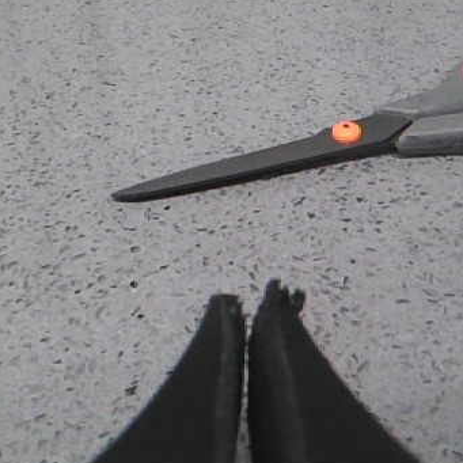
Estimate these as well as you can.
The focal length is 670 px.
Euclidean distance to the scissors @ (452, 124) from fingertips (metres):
0.14
